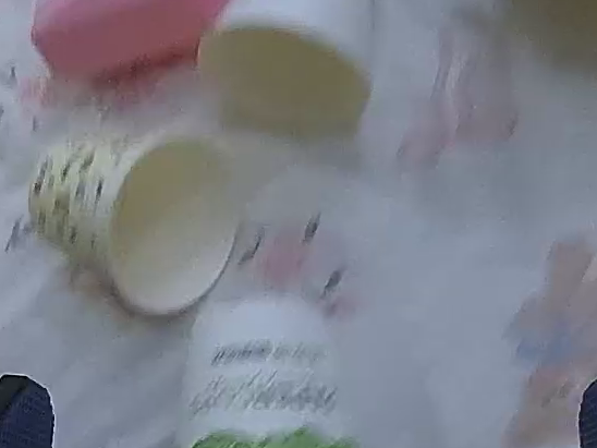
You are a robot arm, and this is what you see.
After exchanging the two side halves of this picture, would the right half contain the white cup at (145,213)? yes
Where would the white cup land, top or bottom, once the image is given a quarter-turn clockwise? top
